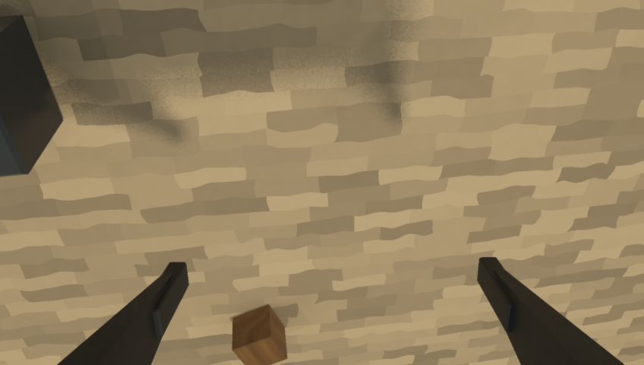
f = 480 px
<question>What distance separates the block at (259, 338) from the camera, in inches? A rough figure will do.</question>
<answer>11 in.</answer>
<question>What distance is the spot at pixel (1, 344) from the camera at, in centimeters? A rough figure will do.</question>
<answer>29 cm.</answer>
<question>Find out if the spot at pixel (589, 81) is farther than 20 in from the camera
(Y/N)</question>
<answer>N.</answer>
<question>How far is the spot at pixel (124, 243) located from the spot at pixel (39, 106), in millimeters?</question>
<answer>91 mm.</answer>
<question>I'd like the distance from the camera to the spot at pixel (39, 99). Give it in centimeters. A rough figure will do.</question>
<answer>19 cm.</answer>
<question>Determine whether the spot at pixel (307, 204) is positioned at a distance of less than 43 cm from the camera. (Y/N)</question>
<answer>Y.</answer>
